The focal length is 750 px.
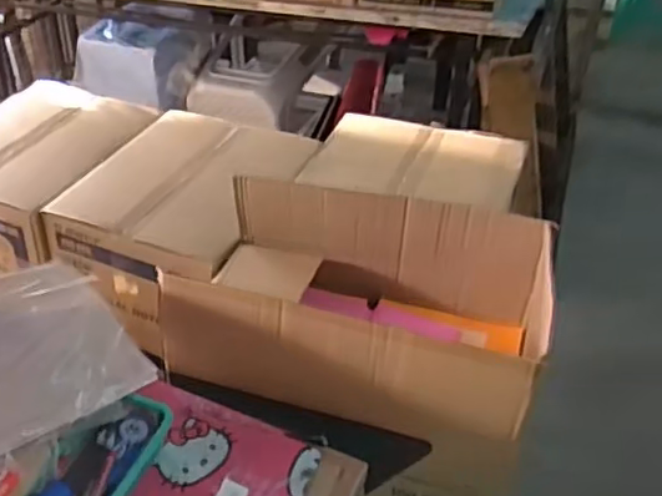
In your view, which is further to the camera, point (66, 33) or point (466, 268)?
point (66, 33)

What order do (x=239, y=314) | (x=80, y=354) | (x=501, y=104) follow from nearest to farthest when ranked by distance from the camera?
(x=80, y=354) < (x=239, y=314) < (x=501, y=104)

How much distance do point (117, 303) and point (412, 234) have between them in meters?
0.48

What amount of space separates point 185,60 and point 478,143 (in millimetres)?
1172

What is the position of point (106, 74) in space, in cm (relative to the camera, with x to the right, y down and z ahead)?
(-68.4, -52.9, 221.3)

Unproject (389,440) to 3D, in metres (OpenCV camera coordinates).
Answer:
(0.064, 0.227, 0.902)

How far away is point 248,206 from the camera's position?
42.00 inches

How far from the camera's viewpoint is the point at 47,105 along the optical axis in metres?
1.43

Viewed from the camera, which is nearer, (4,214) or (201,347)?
(201,347)

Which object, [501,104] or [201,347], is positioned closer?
[201,347]

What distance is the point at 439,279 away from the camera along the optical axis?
3.566 feet

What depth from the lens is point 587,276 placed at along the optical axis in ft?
8.04

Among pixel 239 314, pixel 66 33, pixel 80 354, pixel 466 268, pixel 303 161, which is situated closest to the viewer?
pixel 80 354

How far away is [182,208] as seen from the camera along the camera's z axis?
1.19 metres

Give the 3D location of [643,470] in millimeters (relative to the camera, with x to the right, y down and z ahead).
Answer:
(688, 505, 1833)

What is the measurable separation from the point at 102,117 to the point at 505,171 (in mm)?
726

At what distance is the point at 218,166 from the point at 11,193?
1.159ft

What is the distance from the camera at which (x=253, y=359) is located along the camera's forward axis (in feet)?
2.87

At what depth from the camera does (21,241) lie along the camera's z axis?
3.899ft

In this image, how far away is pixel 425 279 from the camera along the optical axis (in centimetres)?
109.4

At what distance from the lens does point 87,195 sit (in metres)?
1.20

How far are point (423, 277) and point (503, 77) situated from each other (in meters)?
0.76

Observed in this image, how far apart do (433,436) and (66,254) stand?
653mm
